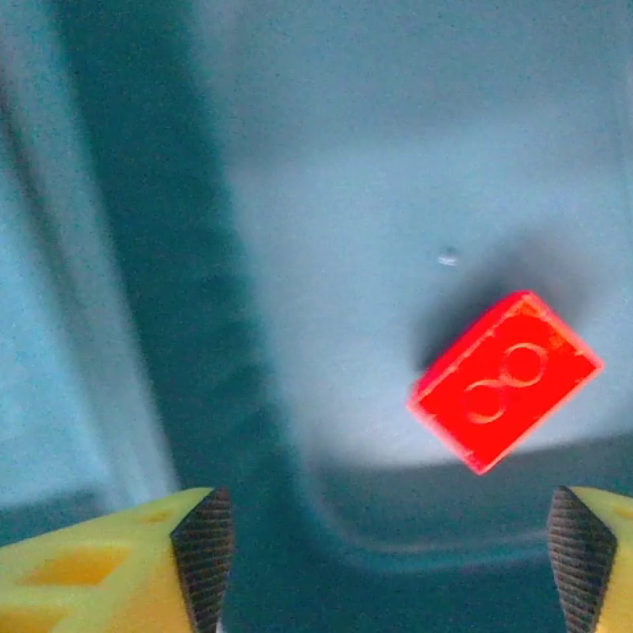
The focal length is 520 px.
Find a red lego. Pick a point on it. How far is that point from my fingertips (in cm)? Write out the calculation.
Where the fingertips would meet: pixel (389, 513), depth ≈ 9.3 cm
Red lego: pixel (518, 363), depth ≈ 15.0 cm
Forward = object depth - fingertip depth = 15.0 - 9.3 = 5.7 cm
Right of the fingertips ≈ 3.8 cm
Down from the fingertips ≈ -2.3 cm
Total distance = √(forward² + right² + down²) = √(5.7² + 3.8² + (-2.3)²) = 7.2 cm
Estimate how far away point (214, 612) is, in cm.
8.5
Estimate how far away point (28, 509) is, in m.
0.201
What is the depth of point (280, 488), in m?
0.175
